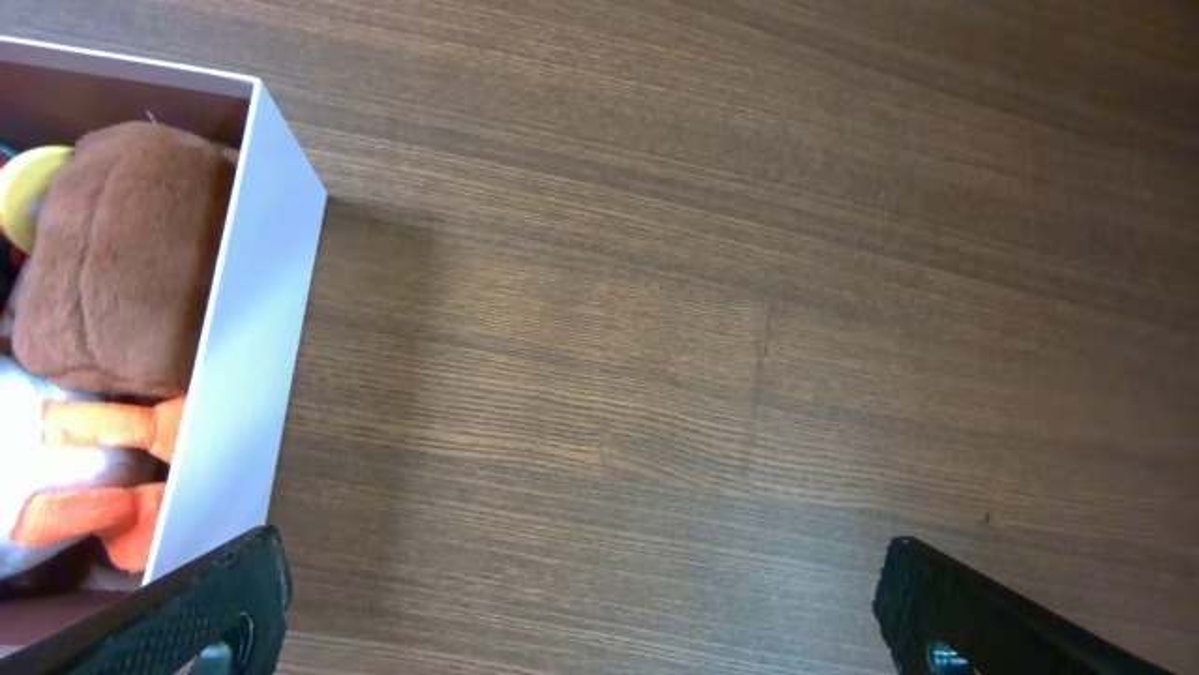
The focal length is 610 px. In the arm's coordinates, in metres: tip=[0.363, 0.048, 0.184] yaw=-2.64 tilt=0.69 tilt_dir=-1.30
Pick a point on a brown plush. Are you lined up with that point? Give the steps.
Brown plush: pixel (118, 269)
Spot straight below the gripper: (516, 509)
Error right in the image: about -0.139 m
Error up in the image: about 0.079 m
Image right, in the arm's axes = (cos(yaw), sin(yaw)) = (cos(-2.64), sin(-2.64)) = (-0.877, -0.481)
Image up, in the arm's axes = (-sin(yaw), cos(yaw)) = (0.481, -0.877)
Move = error right * image right + error up * image up = -0.139 * (-0.877, -0.481) + 0.079 * (0.481, -0.877) = (0.160, -0.002) m
New position = tip + move = (0.363, 0.048) + (0.160, -0.002) = (0.523, 0.046) m
Length of the move = sqrt(0.160^2 + (-0.002)^2) = 0.160 m
Lined up (within 0.02 m)? 0.160 >= 0.02, so no
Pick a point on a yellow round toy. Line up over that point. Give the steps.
Yellow round toy: pixel (27, 175)
Spot straight below the gripper: (516, 509)
Error right in the image: about -0.200 m
Error up in the image: about 0.127 m
Image right, in the arm's axes = (cos(yaw), sin(yaw)) = (cos(-2.64), sin(-2.64)) = (-0.877, -0.481)
Image up, in the arm's axes = (-sin(yaw), cos(yaw)) = (0.481, -0.877)
Move = error right * image right + error up * image up = -0.200 * (-0.877, -0.481) + 0.127 * (0.481, -0.877) = (0.236, -0.015) m
New position = tip + move = (0.363, 0.048) + (0.236, -0.015) = (0.599, 0.033) m
Length of the move = sqrt(0.236^2 + (-0.015)^2) = 0.236 m
Already lined up (within 0.02 m)? 0.236 >= 0.02, so no
